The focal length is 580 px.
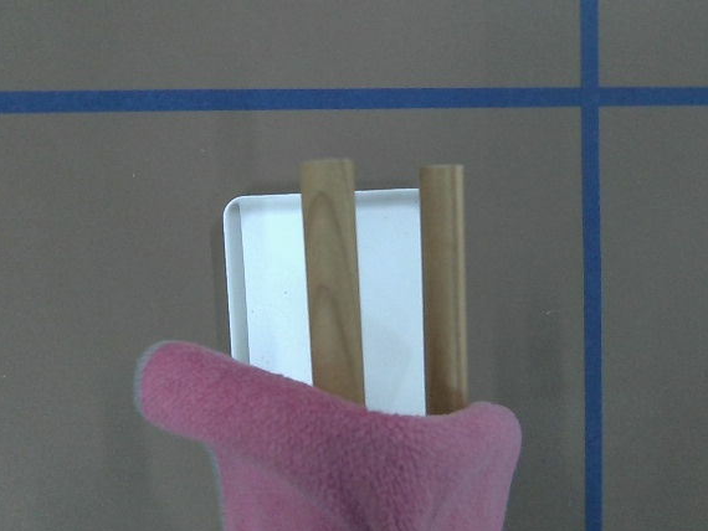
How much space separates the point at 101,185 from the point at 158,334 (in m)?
0.076

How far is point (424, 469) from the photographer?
134 millimetres

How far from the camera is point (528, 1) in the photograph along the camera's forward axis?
299 mm

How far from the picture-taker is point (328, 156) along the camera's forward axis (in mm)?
288

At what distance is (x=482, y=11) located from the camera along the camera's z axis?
29.6 centimetres

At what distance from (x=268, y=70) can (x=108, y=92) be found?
76 mm

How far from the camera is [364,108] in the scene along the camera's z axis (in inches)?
11.41

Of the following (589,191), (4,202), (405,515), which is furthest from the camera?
(589,191)

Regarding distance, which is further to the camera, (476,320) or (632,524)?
(632,524)

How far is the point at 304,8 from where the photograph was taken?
0.283 metres

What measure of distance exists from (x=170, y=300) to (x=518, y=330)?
7.08 inches

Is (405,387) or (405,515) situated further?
(405,387)

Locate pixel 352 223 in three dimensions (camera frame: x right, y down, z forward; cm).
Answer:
(0.0, -1.1, 15.7)

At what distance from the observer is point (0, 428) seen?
0.272 metres

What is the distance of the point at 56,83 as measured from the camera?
0.879ft

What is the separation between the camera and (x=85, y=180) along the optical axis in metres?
0.272

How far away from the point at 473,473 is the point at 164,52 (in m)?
0.235

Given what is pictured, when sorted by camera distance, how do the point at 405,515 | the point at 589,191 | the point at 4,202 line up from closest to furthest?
1. the point at 405,515
2. the point at 4,202
3. the point at 589,191

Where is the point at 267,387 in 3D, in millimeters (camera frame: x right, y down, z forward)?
(-22, 31, 147)

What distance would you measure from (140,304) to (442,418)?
0.605 ft

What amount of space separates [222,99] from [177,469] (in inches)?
7.22

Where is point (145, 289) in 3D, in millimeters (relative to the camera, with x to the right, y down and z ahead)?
(-100, 12, 279)

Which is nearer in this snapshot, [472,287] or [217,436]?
[217,436]
